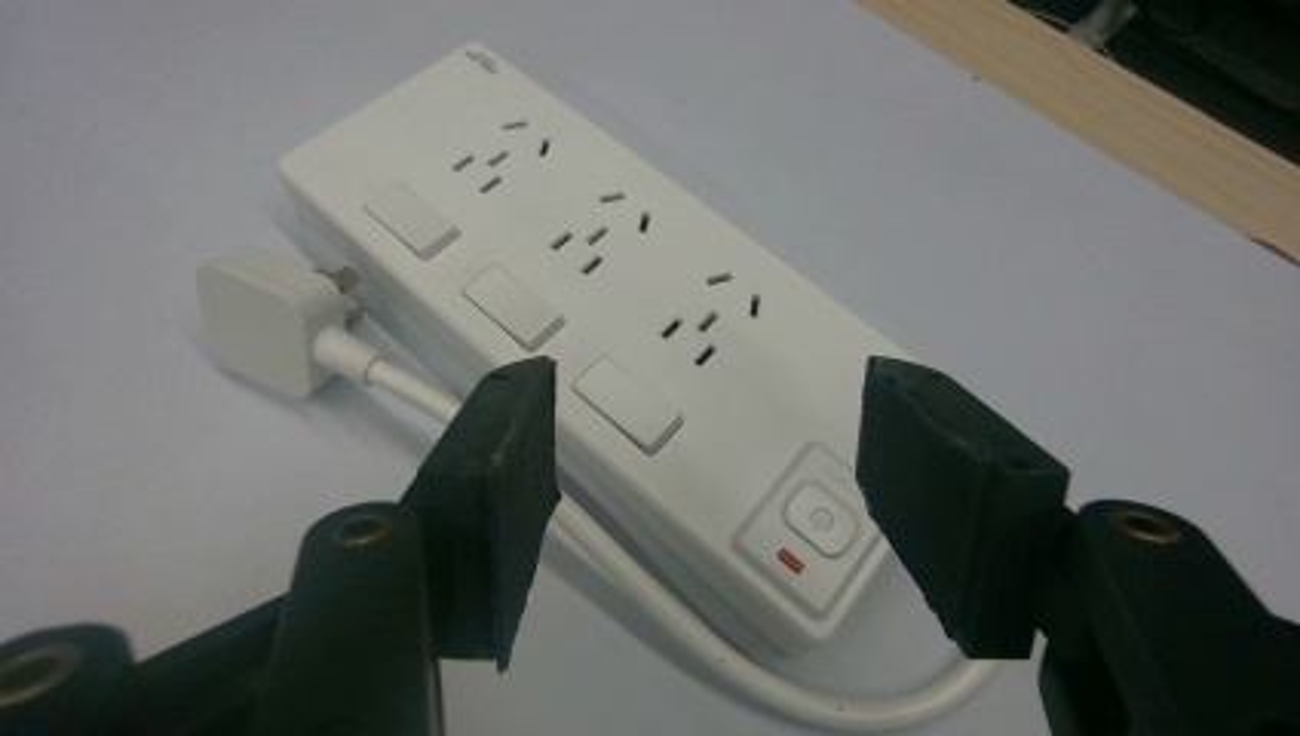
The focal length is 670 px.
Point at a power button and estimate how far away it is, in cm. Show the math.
Location: (820, 516)
Edges: (795, 492), (847, 544)
Apparent span = sqrt((847 - 795)^2 + (544 - 492)^2) = 74 px
True span: about 1.8 cm
Distance from the camera = focal length * true span / apparent span = 670 * 1.8 / 74 = 16.3 cm
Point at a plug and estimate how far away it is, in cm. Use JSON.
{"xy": [274, 302], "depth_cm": 17.5}
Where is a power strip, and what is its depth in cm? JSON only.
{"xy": [522, 234], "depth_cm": 20.4}
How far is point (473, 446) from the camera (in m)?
0.07
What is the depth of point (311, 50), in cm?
26.6
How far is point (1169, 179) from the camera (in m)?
0.29
